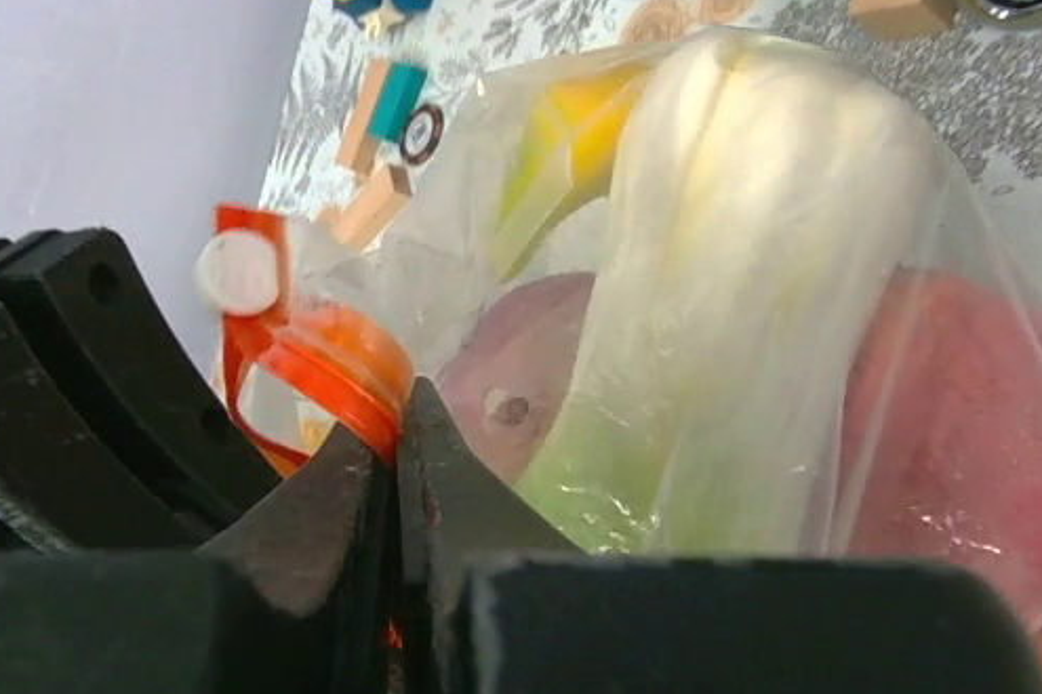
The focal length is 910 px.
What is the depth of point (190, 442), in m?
0.155
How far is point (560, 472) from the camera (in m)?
0.178
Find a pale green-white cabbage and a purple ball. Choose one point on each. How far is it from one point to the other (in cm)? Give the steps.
Pale green-white cabbage: pixel (744, 257), depth ≈ 17.8 cm
Purple ball: pixel (533, 373), depth ≈ 18.8 cm
Offset across the image ≈ 4.7 cm
Depth offset = 18.8 - 17.8 = 1.0 cm
Total distance = √(offset across the image² + depth offset²) = √(4.7² + 1.0²) = 4.8 cm
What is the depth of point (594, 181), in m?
0.207
